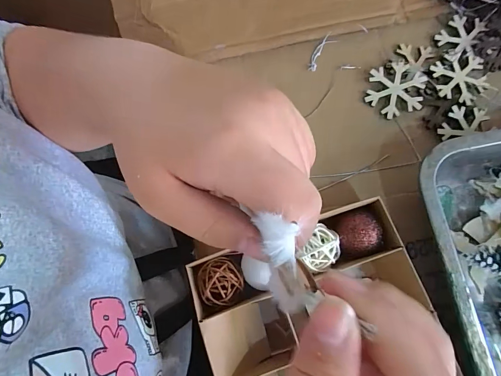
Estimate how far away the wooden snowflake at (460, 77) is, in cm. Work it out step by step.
Opposite edges: (435, 86), (491, 86)
Actual span ≈ 5.4 cm
Span in the image = 491 - 435 = 56 px
Focal length ≈ 330 px
Depth = focal length * actual span / span in the image = 330 * 5.4 / 56 = 31.8 cm
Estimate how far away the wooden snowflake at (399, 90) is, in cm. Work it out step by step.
Opposite edges: (364, 98), (423, 98)
Actual span ≈ 5.7 cm
Span in the image = 423 - 364 = 59 px
Depth = focal length * actual span / span in the image = 330 * 5.7 / 59 = 31.9 cm
